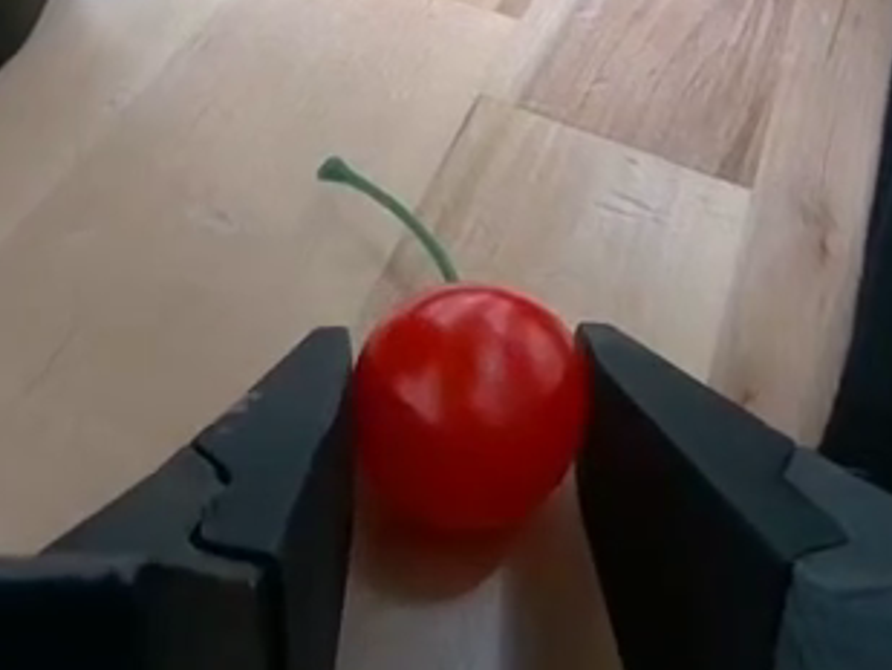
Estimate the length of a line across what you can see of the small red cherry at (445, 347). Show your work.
Actual size: about 2.2 cm
Endpoints: (359, 360), (567, 331)
Apparent size = sqrt((567 - 359)^2 + (360 - 331)^2) = 210 px
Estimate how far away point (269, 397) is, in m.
0.085
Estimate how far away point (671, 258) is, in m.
0.128
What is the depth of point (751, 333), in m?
0.121
